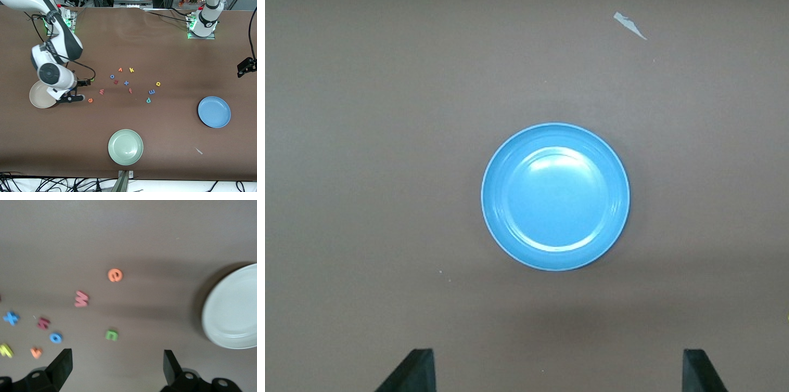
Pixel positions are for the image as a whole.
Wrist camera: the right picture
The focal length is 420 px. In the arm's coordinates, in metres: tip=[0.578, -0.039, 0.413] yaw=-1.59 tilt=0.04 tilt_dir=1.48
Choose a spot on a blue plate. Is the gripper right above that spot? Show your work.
Blue plate: at (555, 197)
Where the gripper would land: (589, 218)
Error right in the picture ≈ -0.047 m
Error up in the picture ≈ 0.031 m
Picture right, in the arm's axes = (cos(yaw), sin(yaw)) = (cos(-1.59), sin(-1.59)) = (-0.019, -1.000)
Picture up, in the arm's axes = (-sin(yaw), cos(yaw)) = (1.000, -0.019)
Move = error right × picture right + error up × picture up = -0.047 × (-0.019, -1.000) + 0.031 × (1.000, -0.019) = (0.032, 0.046) m
Goal = tip + move = (0.578, -0.039) + (0.032, 0.046) = (0.610, 0.007) m
Length of the move = √(0.032² + 0.046²) = 0.056 m
Lined up (within 0.02 m)? 0.056 ≥ 0.02, so no
